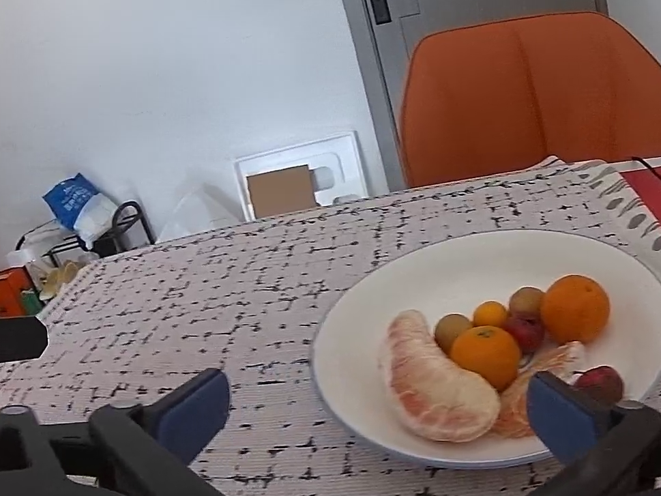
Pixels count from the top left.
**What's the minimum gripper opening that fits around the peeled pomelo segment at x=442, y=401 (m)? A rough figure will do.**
roughly 0.04 metres

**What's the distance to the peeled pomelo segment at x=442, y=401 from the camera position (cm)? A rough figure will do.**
roughly 25 centimetres

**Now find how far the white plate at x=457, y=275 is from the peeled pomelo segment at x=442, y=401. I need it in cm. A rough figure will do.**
roughly 13 centimetres

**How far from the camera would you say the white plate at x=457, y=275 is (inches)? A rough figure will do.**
roughly 14 inches

